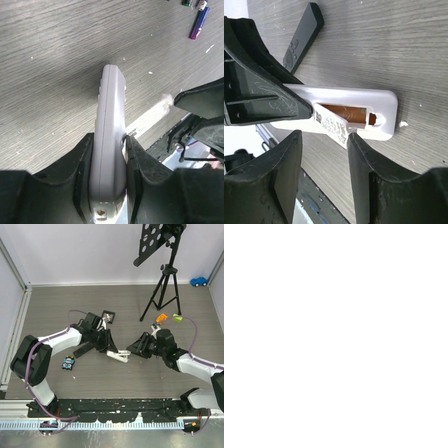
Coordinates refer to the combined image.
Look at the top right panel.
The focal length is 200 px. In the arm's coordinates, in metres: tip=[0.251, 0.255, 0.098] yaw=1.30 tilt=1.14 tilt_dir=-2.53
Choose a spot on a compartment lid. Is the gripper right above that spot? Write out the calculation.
Compartment lid: pixel (331, 126)
Spot straight below the gripper: (389, 121)
Gap right in the picture ≈ -0.015 m
Gap up in the picture ≈ -0.001 m
Picture right, in the arm's axes = (cos(yaw), sin(yaw)) = (cos(1.30), sin(1.30)) = (0.267, 0.964)
Picture up, in the arm's axes = (-sin(yaw), cos(yaw)) = (-0.964, 0.267)
Move = gap right × picture right + gap up × picture up = -0.015 × (0.267, 0.964) + (-0.001) × (-0.964, 0.267) = (-0.003, -0.015) m
New position = tip + move = (0.251, 0.255) + (-0.003, -0.015) = (0.248, 0.240) m
Distance to move = √((-0.003)² + (-0.015)²) = 0.015 m
Lined up (within 0.02 m)? 0.015 < 0.02, so yes
